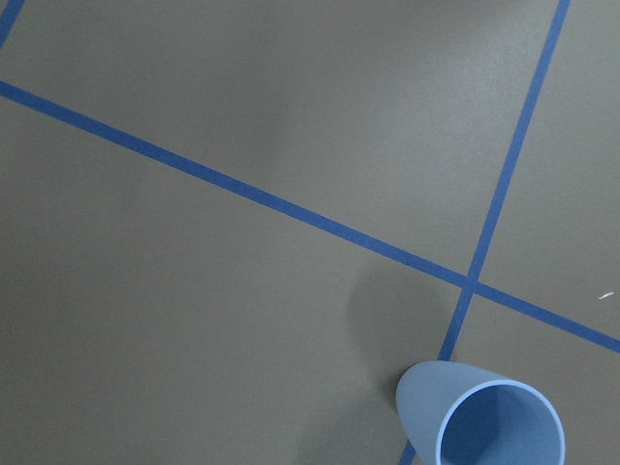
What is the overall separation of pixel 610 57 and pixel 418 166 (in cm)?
20.7

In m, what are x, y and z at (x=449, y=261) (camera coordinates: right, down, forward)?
(0.112, 0.021, 0.363)

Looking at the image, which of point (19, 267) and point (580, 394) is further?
point (580, 394)

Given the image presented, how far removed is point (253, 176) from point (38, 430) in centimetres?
23.4

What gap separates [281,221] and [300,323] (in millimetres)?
79

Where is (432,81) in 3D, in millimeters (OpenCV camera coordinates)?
(100, -125, 368)

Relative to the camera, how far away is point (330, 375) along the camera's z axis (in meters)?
0.344

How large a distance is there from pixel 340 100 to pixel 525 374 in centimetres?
26.9

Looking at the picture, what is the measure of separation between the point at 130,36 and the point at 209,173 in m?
0.117

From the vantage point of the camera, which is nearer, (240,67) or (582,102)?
(240,67)

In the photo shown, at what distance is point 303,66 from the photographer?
0.352m

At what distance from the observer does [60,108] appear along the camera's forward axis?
1.061 feet

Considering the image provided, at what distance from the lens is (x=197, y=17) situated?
34.1 centimetres

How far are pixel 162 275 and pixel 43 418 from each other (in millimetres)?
127

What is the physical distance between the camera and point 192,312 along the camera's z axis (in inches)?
13.03

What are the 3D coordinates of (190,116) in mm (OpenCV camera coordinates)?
(-90, -89, 337)

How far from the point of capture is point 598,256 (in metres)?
0.383

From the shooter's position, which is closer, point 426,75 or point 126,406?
point 126,406

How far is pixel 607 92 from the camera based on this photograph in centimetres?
39.2

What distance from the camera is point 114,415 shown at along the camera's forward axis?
319 millimetres

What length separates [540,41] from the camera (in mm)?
385
